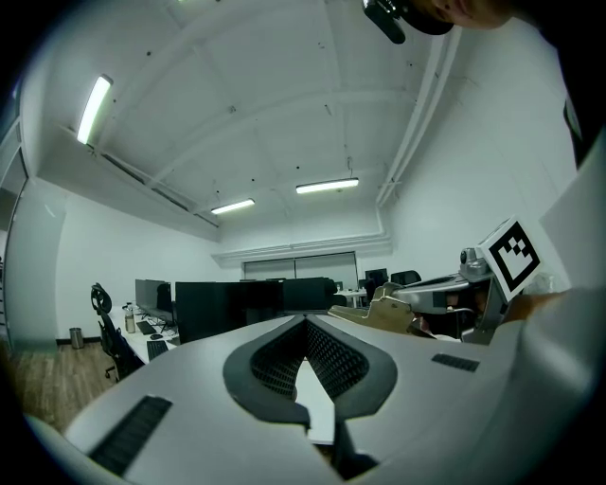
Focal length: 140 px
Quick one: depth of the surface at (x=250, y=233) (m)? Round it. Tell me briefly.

Around 4.3 m.

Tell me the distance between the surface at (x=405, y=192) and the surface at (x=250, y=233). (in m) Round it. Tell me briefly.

approx 4.2 m

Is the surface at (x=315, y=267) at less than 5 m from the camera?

yes

